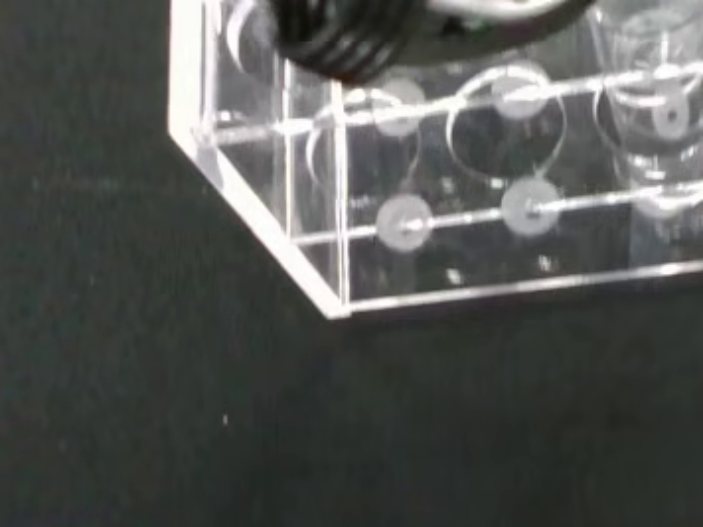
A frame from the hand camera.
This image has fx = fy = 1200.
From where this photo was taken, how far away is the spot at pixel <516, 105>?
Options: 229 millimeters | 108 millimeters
229 millimeters
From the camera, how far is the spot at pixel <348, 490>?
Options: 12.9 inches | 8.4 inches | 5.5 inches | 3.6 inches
8.4 inches
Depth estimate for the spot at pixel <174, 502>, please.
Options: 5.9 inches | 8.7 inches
8.7 inches
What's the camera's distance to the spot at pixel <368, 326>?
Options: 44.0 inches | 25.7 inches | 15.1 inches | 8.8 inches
8.8 inches
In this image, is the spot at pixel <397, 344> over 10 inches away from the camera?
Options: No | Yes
No
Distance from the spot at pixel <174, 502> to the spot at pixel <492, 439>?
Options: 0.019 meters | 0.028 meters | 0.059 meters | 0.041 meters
0.059 meters
